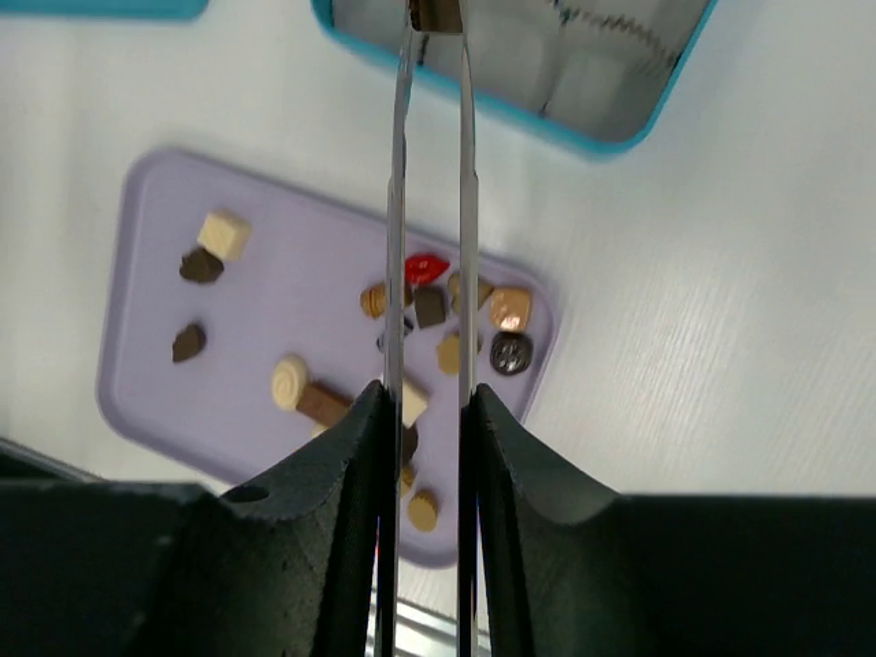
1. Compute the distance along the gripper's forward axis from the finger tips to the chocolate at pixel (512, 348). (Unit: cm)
11.6 cm
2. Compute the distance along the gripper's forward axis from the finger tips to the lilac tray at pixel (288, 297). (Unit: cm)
16.5 cm
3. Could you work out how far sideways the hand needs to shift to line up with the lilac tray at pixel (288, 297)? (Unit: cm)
left: 10.1 cm
